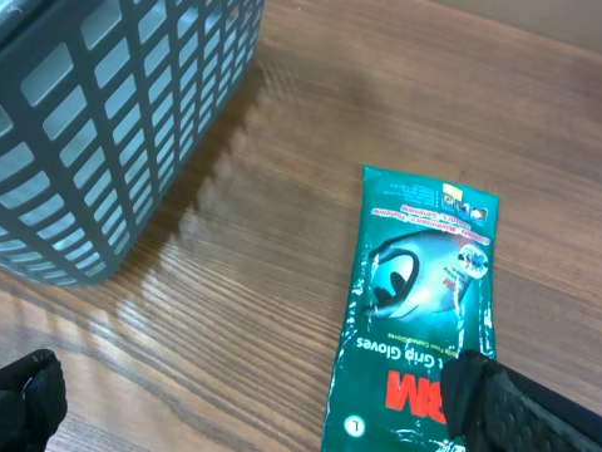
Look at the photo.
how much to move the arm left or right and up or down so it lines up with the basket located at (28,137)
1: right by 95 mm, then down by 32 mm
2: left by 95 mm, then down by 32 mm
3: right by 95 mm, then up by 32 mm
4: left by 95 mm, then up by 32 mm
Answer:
4
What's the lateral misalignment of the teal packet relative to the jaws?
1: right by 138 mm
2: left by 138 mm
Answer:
1
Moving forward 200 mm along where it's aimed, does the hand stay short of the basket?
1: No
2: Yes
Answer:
1
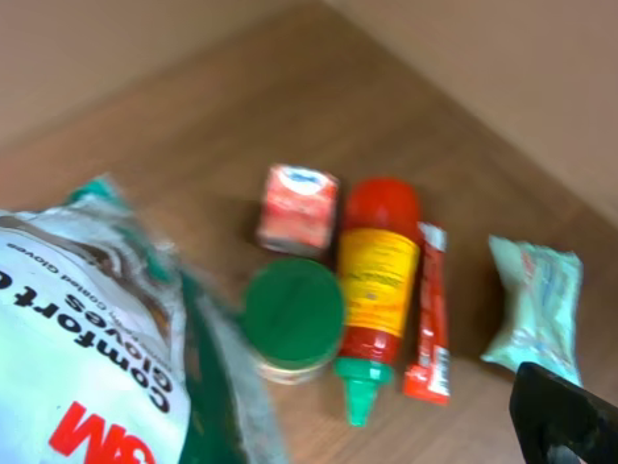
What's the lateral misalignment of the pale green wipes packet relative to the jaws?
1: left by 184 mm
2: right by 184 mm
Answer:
2
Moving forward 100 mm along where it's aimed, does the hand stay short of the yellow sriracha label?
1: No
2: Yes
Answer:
2
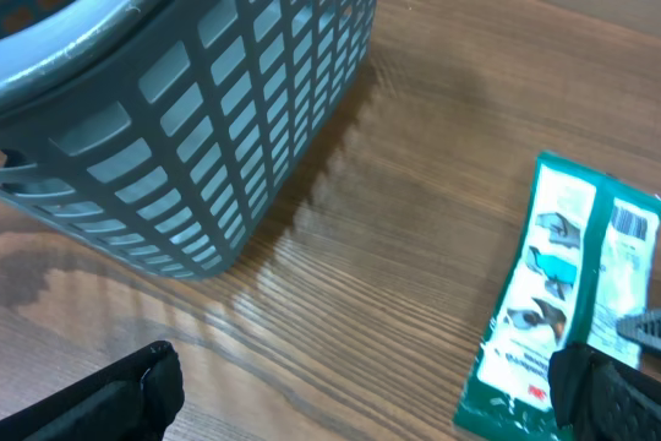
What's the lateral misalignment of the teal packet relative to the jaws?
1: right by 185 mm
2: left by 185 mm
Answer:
1
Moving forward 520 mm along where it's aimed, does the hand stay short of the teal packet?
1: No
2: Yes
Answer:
1
